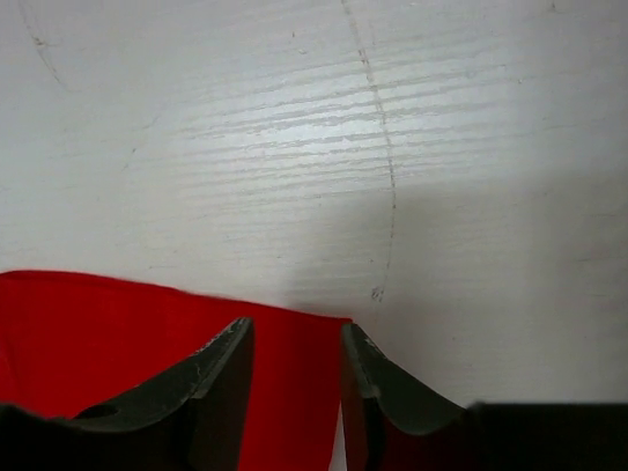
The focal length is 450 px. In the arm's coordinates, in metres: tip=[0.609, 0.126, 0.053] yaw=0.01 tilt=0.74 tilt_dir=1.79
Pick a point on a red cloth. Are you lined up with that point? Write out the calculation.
Red cloth: pixel (78, 338)
Where the gripper would land if lowered vertically: (315, 310)
Gap right in the image ≈ -0.110 m
Gap up in the image ≈ -0.019 m
Image right, in the arm's axes = (cos(yaw), sin(yaw)) = (cos(0.01), sin(0.01)) = (1.000, 0.010)
Image up, in the arm's axes = (-sin(yaw), cos(yaw)) = (-0.010, 1.000)
Move = gap right × image right + gap up × image up = -0.110 × (1.000, 0.010) + (-0.019) × (-0.010, 1.000) = (-0.110, -0.020) m
Target = tip + move = (0.609, 0.126) + (-0.110, -0.020) = (0.499, 0.106) m
Distance to move = √((-0.110)² + (-0.020)²) = 0.112 m
Lined up (within 0.02 m)? 0.112 ≥ 0.02, so no
